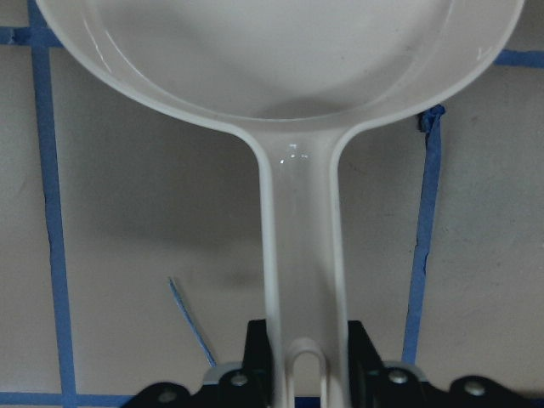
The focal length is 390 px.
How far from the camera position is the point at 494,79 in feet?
0.79

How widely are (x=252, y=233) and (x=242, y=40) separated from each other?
0.12 metres

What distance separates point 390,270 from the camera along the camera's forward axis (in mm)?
263

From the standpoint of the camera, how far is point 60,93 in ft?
0.76

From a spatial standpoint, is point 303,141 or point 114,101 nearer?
point 303,141

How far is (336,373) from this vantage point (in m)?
0.15

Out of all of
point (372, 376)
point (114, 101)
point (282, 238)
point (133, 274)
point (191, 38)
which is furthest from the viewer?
point (133, 274)

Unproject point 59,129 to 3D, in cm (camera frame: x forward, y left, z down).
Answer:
(23.7, 12.9, -4.6)

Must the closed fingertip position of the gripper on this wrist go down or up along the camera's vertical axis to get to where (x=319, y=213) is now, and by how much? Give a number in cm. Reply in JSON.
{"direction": "up", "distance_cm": 5.4}

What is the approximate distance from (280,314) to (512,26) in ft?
0.57

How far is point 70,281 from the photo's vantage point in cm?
25.7

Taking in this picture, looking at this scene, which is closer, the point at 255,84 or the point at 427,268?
the point at 255,84

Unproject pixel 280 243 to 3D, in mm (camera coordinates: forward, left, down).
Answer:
(158, -2, 15)

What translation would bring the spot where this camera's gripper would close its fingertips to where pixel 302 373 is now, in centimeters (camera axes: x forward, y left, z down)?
(2.9, -0.1, 2.3)

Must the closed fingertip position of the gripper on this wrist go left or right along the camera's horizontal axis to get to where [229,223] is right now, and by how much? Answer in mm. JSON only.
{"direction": "left", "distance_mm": 41}

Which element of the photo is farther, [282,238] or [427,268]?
[427,268]

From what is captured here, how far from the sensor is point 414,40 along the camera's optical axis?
0.22 metres

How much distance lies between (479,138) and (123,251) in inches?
9.34

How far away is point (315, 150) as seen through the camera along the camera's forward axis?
6.38 inches

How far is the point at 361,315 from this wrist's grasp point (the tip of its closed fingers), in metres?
0.12

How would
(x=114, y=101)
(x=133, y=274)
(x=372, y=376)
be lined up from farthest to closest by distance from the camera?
(x=133, y=274)
(x=114, y=101)
(x=372, y=376)

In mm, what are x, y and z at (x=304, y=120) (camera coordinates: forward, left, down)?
(182, -14, -39)

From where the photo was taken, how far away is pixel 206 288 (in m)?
0.26

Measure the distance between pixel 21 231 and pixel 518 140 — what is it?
1.049 ft

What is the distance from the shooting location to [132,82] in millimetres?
192

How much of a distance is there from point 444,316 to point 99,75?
0.842ft

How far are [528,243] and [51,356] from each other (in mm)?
331
